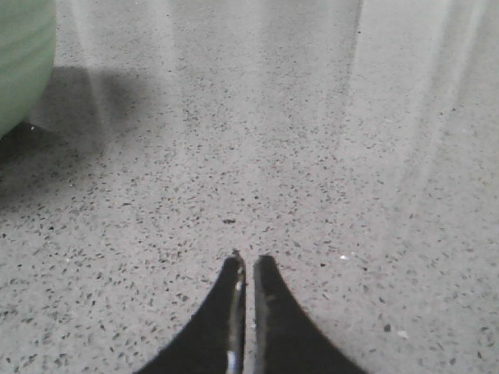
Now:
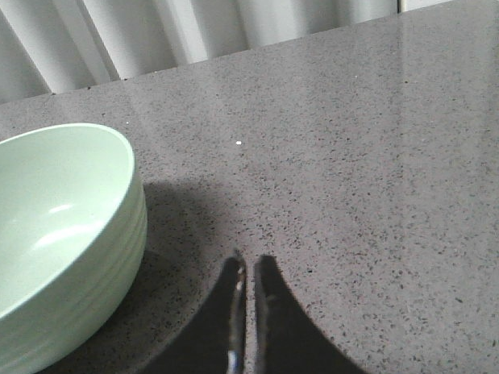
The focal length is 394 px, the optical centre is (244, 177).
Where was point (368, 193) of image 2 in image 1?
[306, 100]
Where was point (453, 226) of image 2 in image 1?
[385, 130]
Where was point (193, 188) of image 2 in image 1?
[119, 75]
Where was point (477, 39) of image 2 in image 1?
[430, 15]
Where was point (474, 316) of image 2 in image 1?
[393, 194]
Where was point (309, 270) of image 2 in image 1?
[231, 148]
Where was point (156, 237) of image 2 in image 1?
[64, 106]
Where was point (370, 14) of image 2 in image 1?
out of view
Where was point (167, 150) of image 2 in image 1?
[99, 45]
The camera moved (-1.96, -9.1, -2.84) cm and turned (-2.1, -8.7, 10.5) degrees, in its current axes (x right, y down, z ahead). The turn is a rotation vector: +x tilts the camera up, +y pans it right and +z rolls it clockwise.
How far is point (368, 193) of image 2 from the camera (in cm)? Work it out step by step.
Same point in image 1: (306, 100)
Lens distortion: small
Corrected for the turn = (306, 100) rotated by (2.1, 8.7, -10.5) degrees = (352, 66)
Parallax in y = 66 − 193 = -127 px
Pixels from centre = 66 − 177 = -111 px
Depth = (focal length × move down − pixels from centre × move ahead) ÷ parallax = (394 × (-9.1) − (-111) × (-2.84)) ÷ (-127) = (-3585.4 − 315.24) ÷ (-127) = -3900.64 ÷ (-127) = 30.7 cm
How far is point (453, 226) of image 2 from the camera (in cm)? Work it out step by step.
Same point in image 1: (385, 130)
Lens distortion: small
Corrected for the turn = (385, 130) rotated by (2.1, 8.7, -10.5) degrees = (444, 79)
Parallax in y = 79 − 226 = -147 px
Pixels from centre = 79 − 177 = -98 px
Depth = (focal length × move down − pixels from centre × move ahead) ÷ parallax = (394 × (-9.1) − (-98) × (-2.84)) ÷ (-147) = (-3585.4 − 278.32) ÷ (-147) = -3863.72 ÷ (-147) = 26.3 cm
